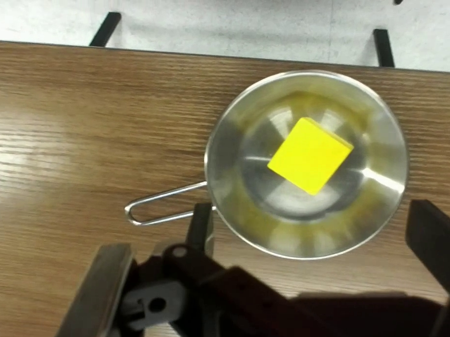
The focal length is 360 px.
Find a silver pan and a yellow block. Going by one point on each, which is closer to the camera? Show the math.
Silver pan: pixel (248, 214), depth: about 27.6 cm
Yellow block: pixel (309, 157), depth: about 23.9 cm
Comparison: 23.9 < 27.6
Closer to the camera: yellow block
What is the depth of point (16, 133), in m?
0.283
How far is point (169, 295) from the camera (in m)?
0.114
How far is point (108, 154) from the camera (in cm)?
28.1
